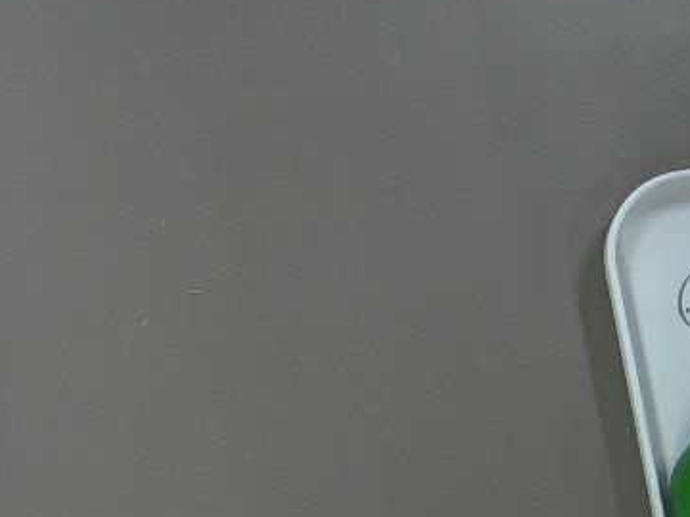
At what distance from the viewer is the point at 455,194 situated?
35.7 cm

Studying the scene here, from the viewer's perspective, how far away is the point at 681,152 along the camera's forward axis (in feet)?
1.200

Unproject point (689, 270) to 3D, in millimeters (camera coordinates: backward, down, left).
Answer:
(-353, 5, -137)

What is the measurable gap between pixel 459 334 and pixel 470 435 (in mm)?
40

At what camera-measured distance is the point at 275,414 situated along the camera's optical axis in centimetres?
33.6

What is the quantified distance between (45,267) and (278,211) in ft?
0.300

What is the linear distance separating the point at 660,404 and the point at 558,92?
0.132 m

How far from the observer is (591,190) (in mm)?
360

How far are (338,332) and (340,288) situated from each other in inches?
0.68

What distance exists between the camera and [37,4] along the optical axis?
36.3 centimetres

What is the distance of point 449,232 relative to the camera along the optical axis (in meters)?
0.354

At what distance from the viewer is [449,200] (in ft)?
1.169

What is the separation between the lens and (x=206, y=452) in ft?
1.089

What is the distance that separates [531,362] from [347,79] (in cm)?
13.5

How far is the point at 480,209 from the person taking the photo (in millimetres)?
356

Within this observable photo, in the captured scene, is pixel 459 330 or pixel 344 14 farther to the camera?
pixel 344 14

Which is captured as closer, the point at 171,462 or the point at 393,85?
the point at 171,462

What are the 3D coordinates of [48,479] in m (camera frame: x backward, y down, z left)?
(-0.327, 0.082, 0.109)

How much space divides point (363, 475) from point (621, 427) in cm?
10.3

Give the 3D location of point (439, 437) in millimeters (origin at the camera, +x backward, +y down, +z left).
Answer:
(-337, 69, -36)
